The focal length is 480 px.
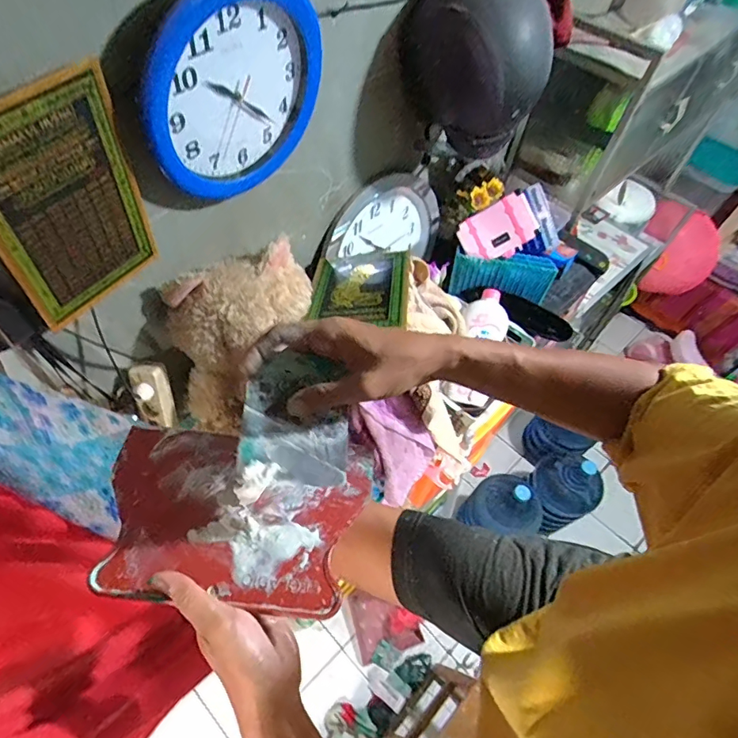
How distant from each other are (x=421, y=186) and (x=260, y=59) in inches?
23.07

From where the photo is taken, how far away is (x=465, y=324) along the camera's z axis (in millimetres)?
1048

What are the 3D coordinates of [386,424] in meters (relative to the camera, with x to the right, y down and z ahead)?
(0.032, 0.110, 0.925)

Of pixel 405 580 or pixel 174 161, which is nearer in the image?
pixel 405 580

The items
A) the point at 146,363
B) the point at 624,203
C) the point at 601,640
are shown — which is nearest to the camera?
the point at 601,640

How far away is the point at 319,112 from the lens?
918 millimetres

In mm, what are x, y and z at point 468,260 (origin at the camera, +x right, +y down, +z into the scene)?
(241, -263, 1201)

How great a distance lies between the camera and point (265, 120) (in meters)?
0.74

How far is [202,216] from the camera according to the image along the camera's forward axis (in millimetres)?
791

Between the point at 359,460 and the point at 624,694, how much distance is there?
231 millimetres

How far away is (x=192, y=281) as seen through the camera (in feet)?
2.55

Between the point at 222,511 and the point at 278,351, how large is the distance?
0.439ft

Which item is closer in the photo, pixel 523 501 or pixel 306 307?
pixel 306 307

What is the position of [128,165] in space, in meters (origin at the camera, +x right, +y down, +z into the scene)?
(-0.318, -0.267, 0.627)

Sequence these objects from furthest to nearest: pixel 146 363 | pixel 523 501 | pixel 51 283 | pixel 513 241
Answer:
pixel 523 501 → pixel 513 241 → pixel 146 363 → pixel 51 283

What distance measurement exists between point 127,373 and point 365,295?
18.64 inches

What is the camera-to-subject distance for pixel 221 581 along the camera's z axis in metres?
0.33

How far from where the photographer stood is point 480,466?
2362 millimetres

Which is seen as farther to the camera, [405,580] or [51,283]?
[51,283]

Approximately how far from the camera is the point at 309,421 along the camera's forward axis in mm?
359

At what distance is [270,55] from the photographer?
664mm

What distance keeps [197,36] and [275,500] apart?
55.3 cm

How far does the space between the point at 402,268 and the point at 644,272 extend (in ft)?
6.85
